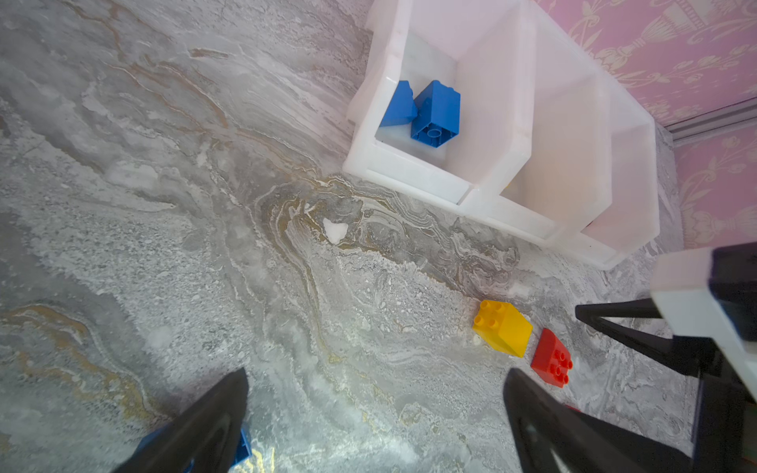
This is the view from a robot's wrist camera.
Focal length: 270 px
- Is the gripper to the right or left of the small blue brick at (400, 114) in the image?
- left
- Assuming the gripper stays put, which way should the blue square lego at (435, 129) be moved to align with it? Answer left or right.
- left
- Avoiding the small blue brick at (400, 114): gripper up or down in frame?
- down
